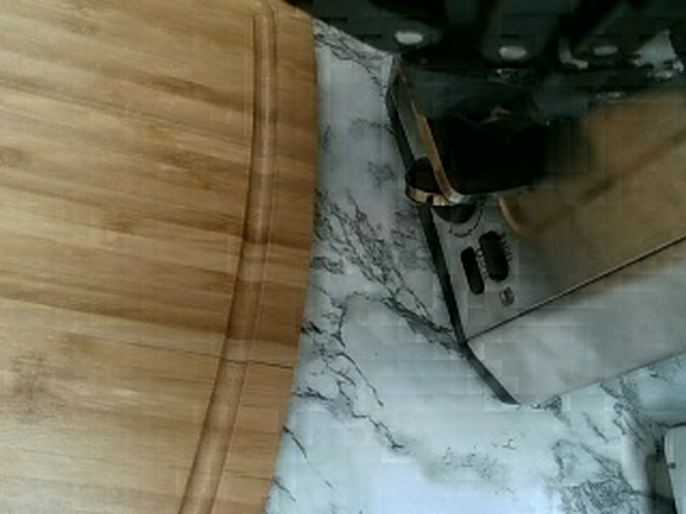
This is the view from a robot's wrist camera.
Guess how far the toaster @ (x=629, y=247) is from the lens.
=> 16.3cm
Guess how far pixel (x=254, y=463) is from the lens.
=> 21.7cm
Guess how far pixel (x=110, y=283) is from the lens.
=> 22.2cm
